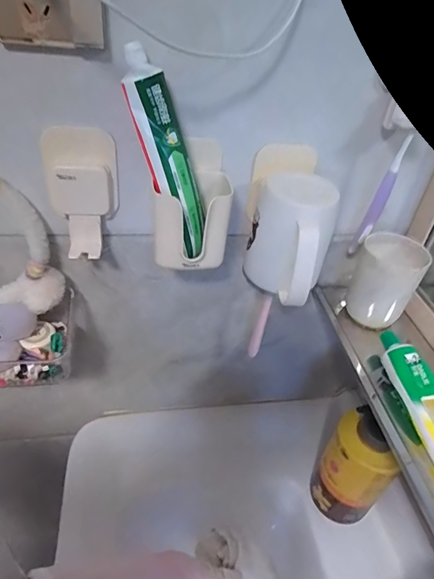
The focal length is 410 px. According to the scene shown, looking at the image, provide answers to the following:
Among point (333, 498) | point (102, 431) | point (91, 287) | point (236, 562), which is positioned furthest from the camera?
point (102, 431)

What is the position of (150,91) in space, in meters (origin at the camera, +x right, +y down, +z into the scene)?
(-0.056, -0.165, 0.339)

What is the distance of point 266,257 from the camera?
0.410m

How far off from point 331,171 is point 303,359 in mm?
308

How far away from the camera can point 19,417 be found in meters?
0.646

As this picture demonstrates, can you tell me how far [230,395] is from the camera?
2.205ft

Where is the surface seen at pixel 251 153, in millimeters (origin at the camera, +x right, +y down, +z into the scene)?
(37, -145, 433)

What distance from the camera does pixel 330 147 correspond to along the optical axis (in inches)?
17.53

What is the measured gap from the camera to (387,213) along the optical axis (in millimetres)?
494

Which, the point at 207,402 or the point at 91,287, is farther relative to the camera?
the point at 207,402

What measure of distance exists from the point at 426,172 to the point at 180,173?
11.49 inches

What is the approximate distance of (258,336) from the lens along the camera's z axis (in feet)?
1.778

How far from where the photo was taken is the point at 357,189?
0.475 m

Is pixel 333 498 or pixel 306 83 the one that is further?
pixel 333 498

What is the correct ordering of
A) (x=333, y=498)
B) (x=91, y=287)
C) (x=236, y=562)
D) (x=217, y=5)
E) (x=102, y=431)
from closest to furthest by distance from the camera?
1. (x=217, y=5)
2. (x=236, y=562)
3. (x=91, y=287)
4. (x=333, y=498)
5. (x=102, y=431)

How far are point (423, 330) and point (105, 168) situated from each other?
40.7cm

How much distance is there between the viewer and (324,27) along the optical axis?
14.48 inches

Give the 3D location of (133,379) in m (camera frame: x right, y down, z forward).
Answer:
(-0.128, 0.139, 0.626)

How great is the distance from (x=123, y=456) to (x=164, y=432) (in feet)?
0.223

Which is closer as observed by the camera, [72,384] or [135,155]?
[135,155]

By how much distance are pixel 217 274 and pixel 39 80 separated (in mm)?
281

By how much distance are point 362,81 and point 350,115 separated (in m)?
0.032

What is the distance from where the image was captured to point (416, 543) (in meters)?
0.554
